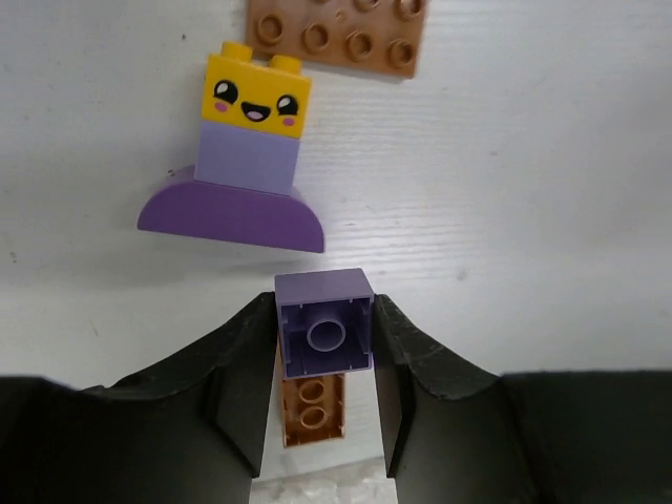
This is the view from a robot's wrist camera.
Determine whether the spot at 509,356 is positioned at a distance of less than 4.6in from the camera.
no
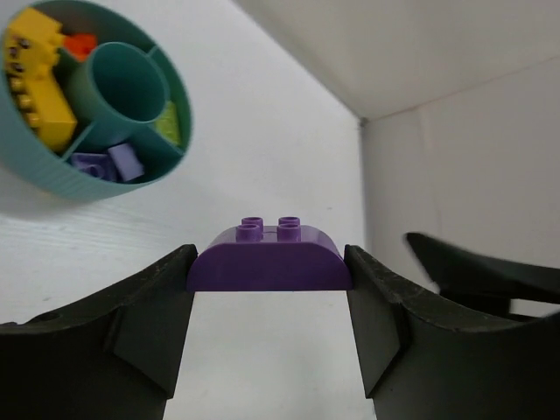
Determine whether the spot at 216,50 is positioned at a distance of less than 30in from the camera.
yes
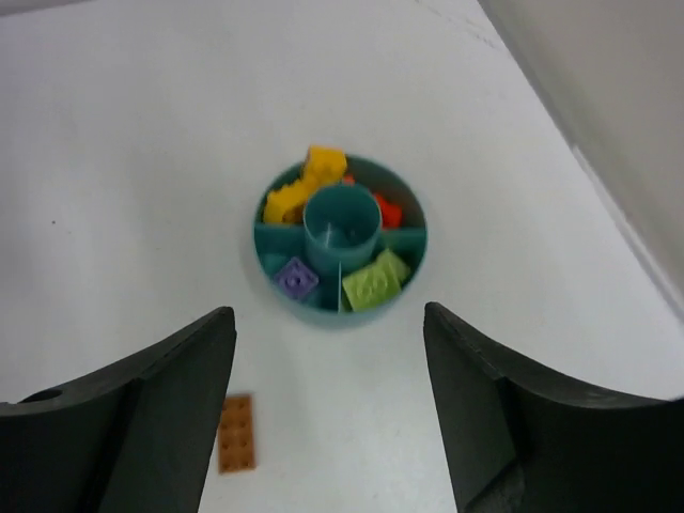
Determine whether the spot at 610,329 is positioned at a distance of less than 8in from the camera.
no
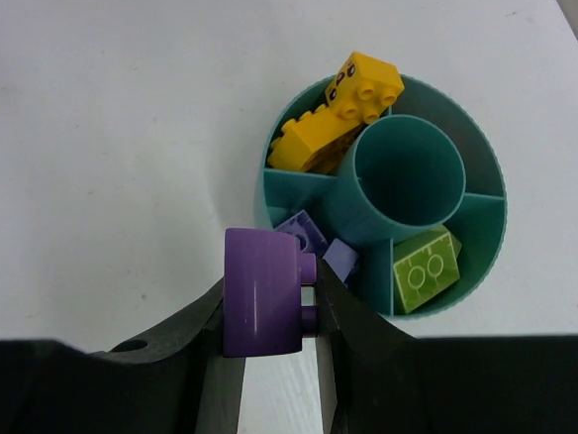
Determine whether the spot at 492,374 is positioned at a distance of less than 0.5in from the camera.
no
